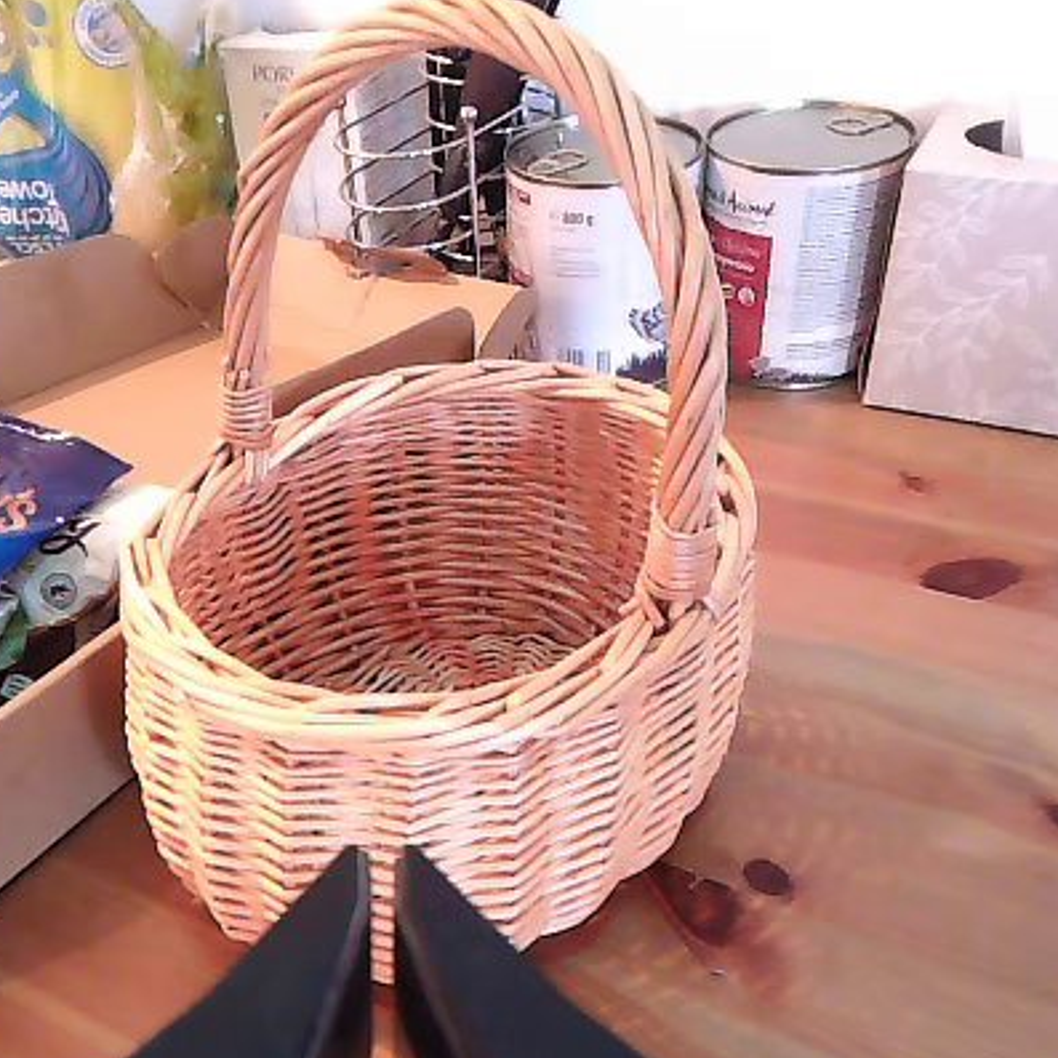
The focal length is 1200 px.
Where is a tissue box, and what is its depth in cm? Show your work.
Location: (1027, 265)
Opposite edges: (994, 423), (1049, 165)
Size in pixels = √((1049 - 994)² + (423 - 165)²) = 264 px
True size ≈ 12.2 cm
Depth = focal length · true size / size in pixels = 1200 · 12.2 / 264 = 55.5 cm
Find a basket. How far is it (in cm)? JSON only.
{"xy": [441, 608], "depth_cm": 50.0}
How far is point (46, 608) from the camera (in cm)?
47.3
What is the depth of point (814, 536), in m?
0.55
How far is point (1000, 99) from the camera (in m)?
0.60
